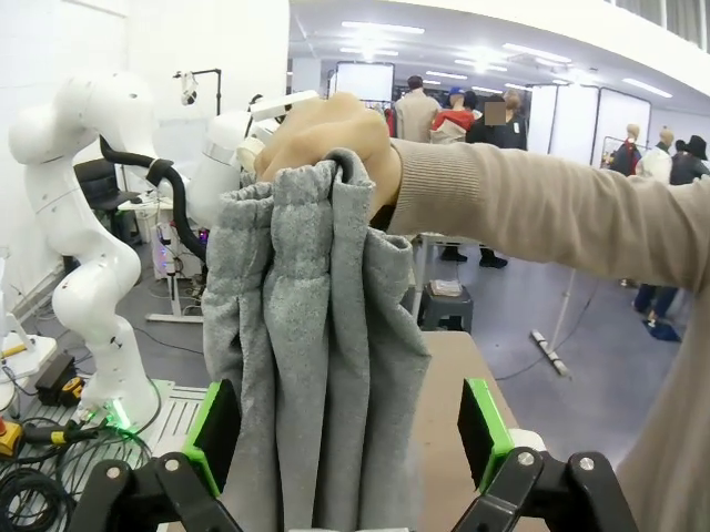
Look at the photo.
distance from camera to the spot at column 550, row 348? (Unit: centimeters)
238.7 centimeters.
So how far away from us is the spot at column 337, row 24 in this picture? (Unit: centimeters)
462.5 centimeters.
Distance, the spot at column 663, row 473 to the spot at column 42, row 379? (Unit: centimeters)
126.7 centimeters.
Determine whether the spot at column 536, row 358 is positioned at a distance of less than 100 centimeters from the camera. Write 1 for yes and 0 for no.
0
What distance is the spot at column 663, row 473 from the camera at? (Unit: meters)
0.365 meters.
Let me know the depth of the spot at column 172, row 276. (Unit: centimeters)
246.2 centimeters.
